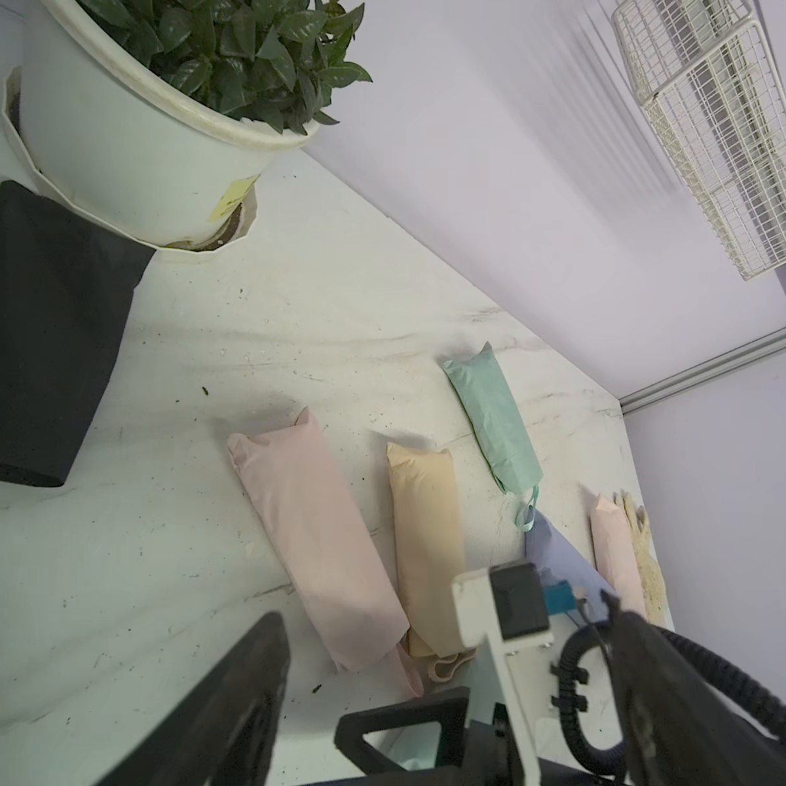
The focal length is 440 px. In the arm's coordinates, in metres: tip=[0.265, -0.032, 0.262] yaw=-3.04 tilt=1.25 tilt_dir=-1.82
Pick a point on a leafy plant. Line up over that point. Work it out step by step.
Leafy plant: at (252, 58)
Going straight down, the gripper lands at: (121, 696)
Offset right in the image ≈ -0.086 m (measured parallel to the ground, though from here the point appears right of the landing spot)
Offset up in the image ≈ 0.256 m
Image right, in the arm's axes = (cos(yaw), sin(yaw)) = (cos(-3.04), sin(-3.04)) = (-0.995, -0.101)
Image up, in the arm's axes = (-sin(yaw), cos(yaw)) = (0.101, -0.995)
Move = offset right × image right + offset up × image up = -0.086 × (-0.995, -0.101) + 0.256 × (0.101, -0.995) = (0.111, -0.246) m
Target = tip + move = (0.265, -0.032) + (0.111, -0.246) = (0.376, -0.278) m
Length of the move = √(0.111² + (-0.246)²) = 0.270 m
Lined up before moving (within 0.02 m)? 0.270 ≥ 0.02, so no
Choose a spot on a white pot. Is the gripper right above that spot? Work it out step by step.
White pot: at (143, 156)
Going straight down, the gripper lands at: (121, 696)
Offset right in the image ≈ -0.110 m (measured parallel to the ground, though from here the point appears right of the landing spot)
Offset up in the image ≈ 0.243 m
Image right, in the arm's axes = (cos(yaw), sin(yaw)) = (cos(-3.04), sin(-3.04)) = (-0.995, -0.101)
Image up, in the arm's axes = (-sin(yaw), cos(yaw)) = (0.101, -0.995)
Move = offset right × image right + offset up × image up = -0.110 × (-0.995, -0.101) + 0.243 × (0.101, -0.995) = (0.134, -0.231) m
Target = tip + move = (0.265, -0.032) + (0.134, -0.231) = (0.399, -0.263) m
Length of the move = √(0.134² + (-0.231)²) = 0.267 m
Lined up (within 0.02 m)? 0.267 ≥ 0.02, so no
